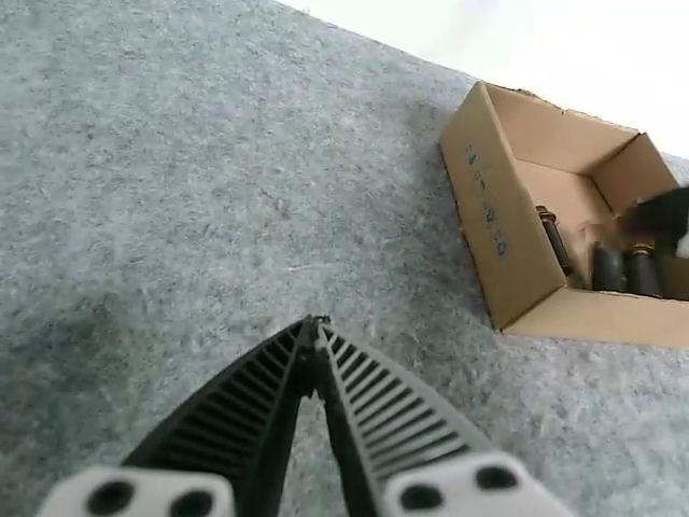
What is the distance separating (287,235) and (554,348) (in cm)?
16.0

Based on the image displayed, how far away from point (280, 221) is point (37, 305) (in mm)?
112

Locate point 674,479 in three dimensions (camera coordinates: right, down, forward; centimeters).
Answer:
(17.0, 11.5, 24.9)

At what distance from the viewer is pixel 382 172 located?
30.4cm

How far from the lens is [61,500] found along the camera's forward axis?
6.9cm

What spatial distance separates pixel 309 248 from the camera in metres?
0.247

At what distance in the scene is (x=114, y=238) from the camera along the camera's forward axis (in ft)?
0.689

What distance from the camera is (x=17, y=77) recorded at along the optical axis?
241 mm

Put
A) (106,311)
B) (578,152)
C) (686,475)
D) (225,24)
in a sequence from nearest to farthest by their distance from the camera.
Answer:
(106,311) < (686,475) < (225,24) < (578,152)

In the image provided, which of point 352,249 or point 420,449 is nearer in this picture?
point 420,449

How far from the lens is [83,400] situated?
0.170 metres

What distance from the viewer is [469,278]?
0.913 ft

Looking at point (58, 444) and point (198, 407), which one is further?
point (58, 444)

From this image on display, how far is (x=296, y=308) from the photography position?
8.80 inches

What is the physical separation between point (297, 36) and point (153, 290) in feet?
0.782

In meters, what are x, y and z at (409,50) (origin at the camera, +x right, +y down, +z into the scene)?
(0.053, -0.171, 0.406)

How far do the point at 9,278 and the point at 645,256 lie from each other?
0.361 metres

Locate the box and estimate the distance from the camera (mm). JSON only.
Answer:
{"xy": [484, 205], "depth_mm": 284}
